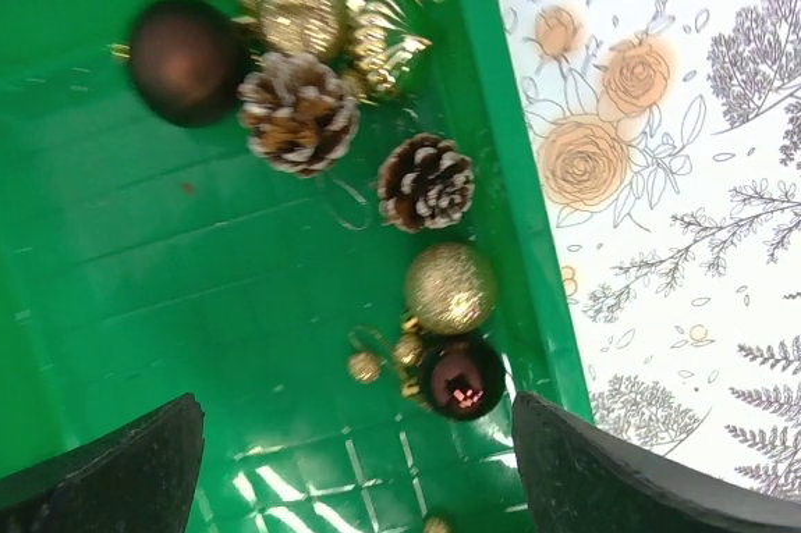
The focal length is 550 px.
is it lined up with the tray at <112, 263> within 50 mm or not
Answer yes or no. no
Work out how far the gripper fingertips are from the copper ball ornament at <185, 48>. Reply in plain English. The copper ball ornament at <185, 48> sits 151 mm from the gripper's fingertips.
fingers to the pinecone at <301, 112> how far
Reply in plain English. The distance from the fingertips to the pinecone at <301, 112> is 120 mm.
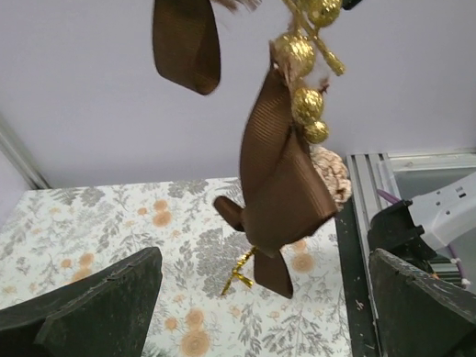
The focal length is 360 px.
Work out how far the gripper fingertips are from the ribbed gold ball at <316, 132>. Reply in plain English. The ribbed gold ball at <316, 132> sits 56 mm from the gripper's fingertips.
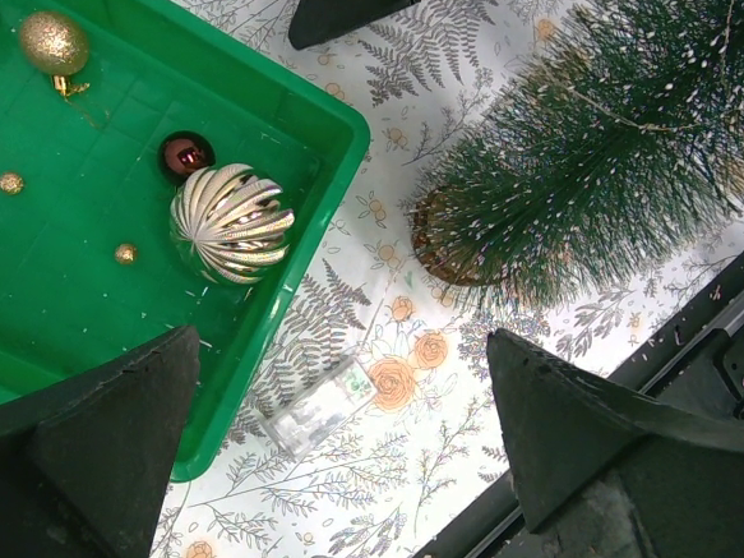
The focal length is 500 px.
Work out how far the gripper fingertips are from the gold ball at <54, 40>. Reply in plain English. The gold ball at <54, 40> sits 282 mm from the gripper's fingertips.
